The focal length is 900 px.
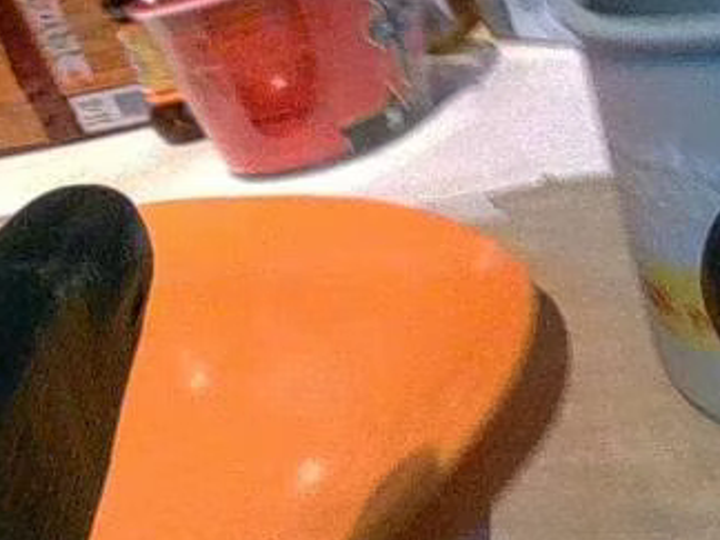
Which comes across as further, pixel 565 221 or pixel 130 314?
pixel 565 221

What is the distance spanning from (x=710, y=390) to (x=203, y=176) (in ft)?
0.99

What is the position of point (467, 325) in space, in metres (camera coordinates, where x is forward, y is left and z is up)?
(0.197, -0.024, -0.012)

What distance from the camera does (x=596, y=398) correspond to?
0.19 m

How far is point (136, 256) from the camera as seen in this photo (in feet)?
0.32

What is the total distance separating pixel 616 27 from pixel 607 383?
0.276ft

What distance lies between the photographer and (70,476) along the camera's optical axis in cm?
8.1

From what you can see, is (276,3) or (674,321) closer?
(674,321)

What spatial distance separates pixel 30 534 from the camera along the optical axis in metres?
0.07

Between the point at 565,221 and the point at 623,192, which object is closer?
the point at 623,192

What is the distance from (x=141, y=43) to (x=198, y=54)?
0.12 metres

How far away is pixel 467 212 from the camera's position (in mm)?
289

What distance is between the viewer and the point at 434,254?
23.5 centimetres

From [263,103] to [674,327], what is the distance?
23.3cm

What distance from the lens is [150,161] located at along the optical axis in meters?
0.48

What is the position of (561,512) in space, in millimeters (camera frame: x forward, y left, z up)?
(166, -36, -43)

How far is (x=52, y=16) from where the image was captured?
52.1 cm

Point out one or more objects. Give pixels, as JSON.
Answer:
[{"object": "plate", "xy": [305, 398]}]
